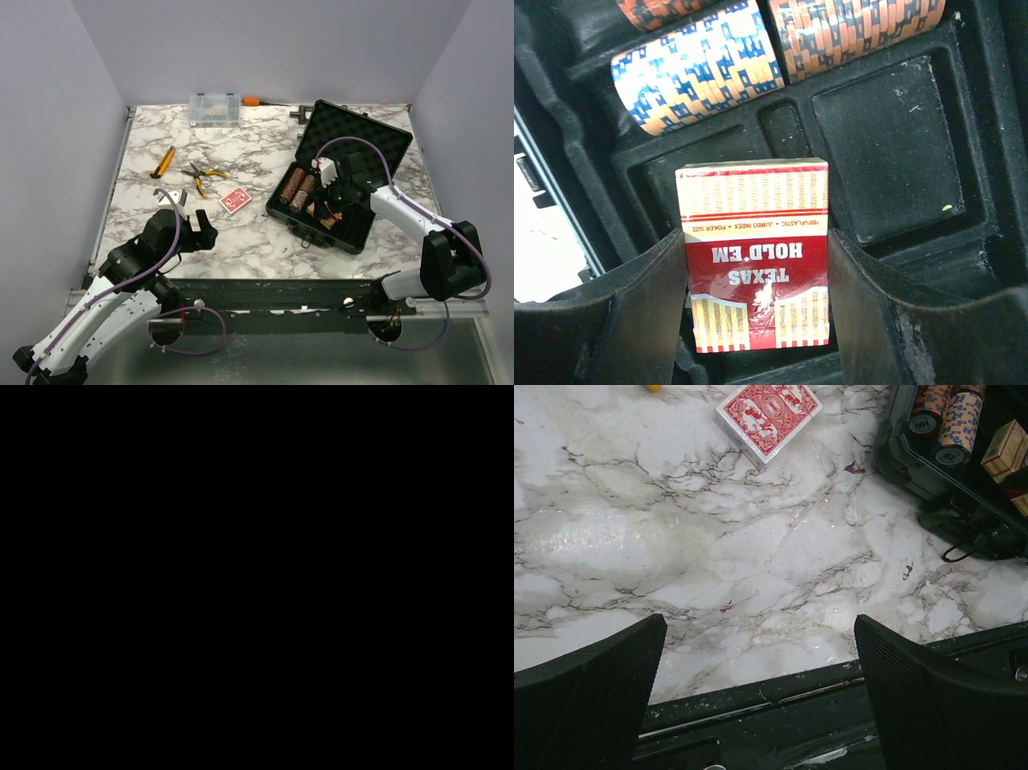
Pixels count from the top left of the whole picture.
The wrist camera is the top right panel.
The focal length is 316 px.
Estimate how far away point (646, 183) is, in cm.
17.7
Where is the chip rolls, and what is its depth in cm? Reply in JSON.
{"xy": [698, 72], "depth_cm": 12.9}
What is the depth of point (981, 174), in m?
0.16
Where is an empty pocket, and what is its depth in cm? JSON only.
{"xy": [876, 152], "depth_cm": 17.4}
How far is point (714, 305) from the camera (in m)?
0.15
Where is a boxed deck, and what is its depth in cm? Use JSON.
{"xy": [754, 208], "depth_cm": 13.7}
